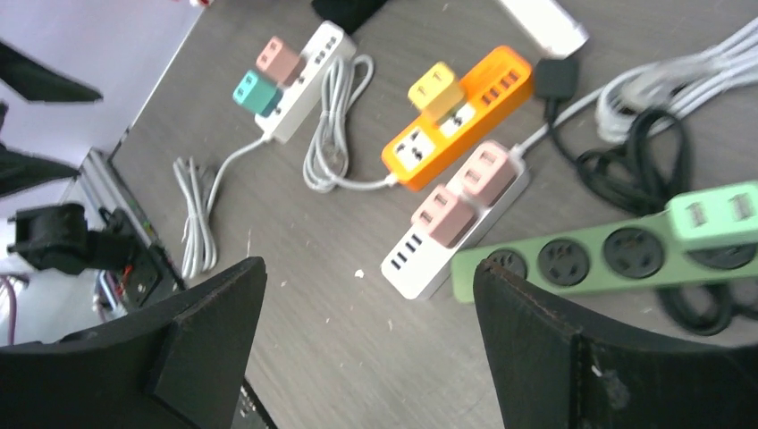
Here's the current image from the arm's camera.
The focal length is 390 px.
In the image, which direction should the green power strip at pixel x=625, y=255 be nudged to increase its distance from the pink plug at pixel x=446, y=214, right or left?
right
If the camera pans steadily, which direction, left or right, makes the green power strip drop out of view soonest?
left
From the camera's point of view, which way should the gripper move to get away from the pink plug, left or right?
left
